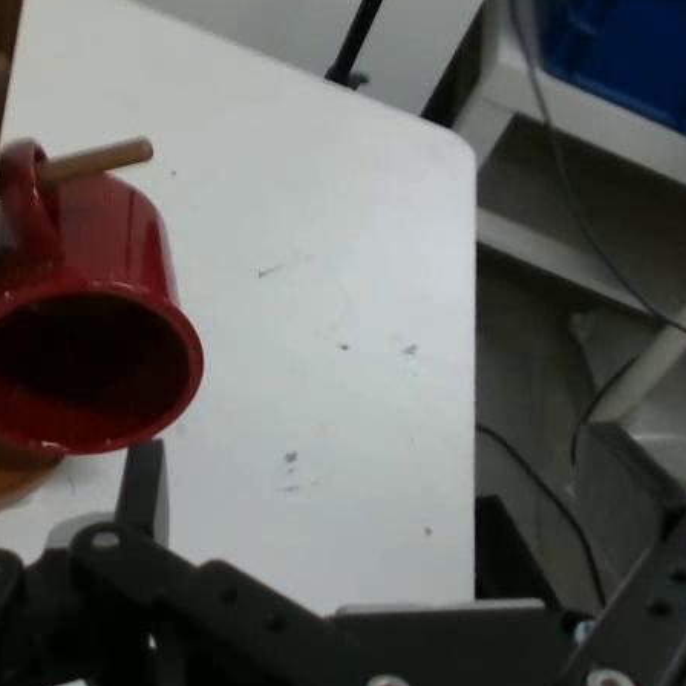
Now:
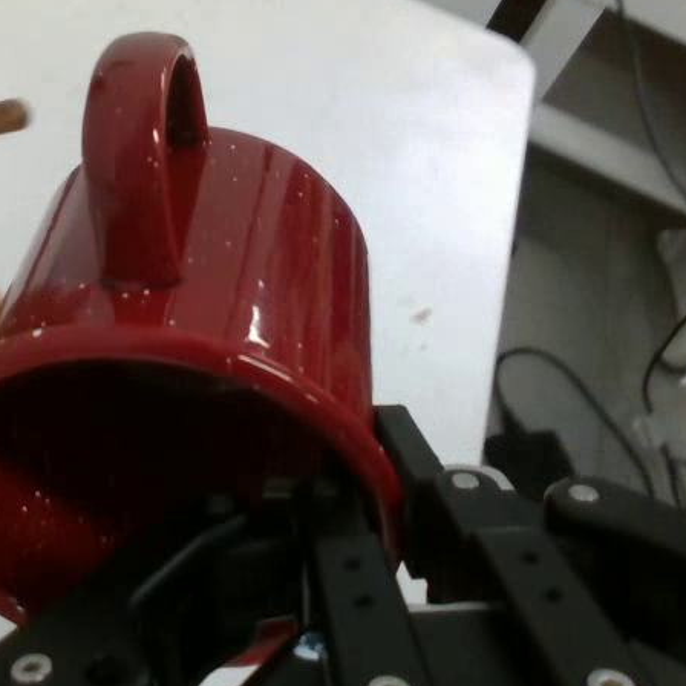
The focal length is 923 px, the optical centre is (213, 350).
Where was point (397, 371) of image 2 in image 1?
[397, 395]
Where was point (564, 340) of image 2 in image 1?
[497, 415]
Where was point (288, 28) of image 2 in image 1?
[271, 121]
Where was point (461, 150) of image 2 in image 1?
[425, 220]
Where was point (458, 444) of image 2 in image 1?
[455, 454]
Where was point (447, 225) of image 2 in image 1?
[422, 279]
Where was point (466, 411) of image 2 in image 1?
[457, 427]
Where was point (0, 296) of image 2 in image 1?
hidden
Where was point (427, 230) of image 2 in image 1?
[406, 282]
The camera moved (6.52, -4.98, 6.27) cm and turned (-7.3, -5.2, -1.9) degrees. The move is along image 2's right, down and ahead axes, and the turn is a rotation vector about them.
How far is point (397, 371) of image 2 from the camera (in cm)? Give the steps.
In image 1: (397, 395)
Lens distortion: small
With the camera's turn undone = (397, 395) rotated by (7.3, 5.2, 1.9) degrees = (487, 284)
Shift in x = 487 − 397 = 90 px
Pixels from centre = 487 − 213 = 274 px
Depth = (focal length × move right − pixels from centre × move ahead) / shift = (923 × 6.52 − 274 × 6.27) / 90 = (6017.96 − 1717.98) / 90 = 4299.98 / 90 = 47.8 cm
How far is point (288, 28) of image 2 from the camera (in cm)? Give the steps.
In image 1: (271, 121)
Lens distortion: small
With the camera's turn undone = (271, 121) rotated by (7.3, 5.2, 1.9) degrees = (370, -8)
Shift in x = 370 − 288 = 82 px
Pixels from centre = 370 − 213 = 157 px
Depth = (focal length × move right − pixels from centre × move ahead) / shift = (923 × 6.52 − 157 × 6.27) / 82 = (6017.96 − 984.39) / 82 = 5033.57 / 82 = 61.4 cm
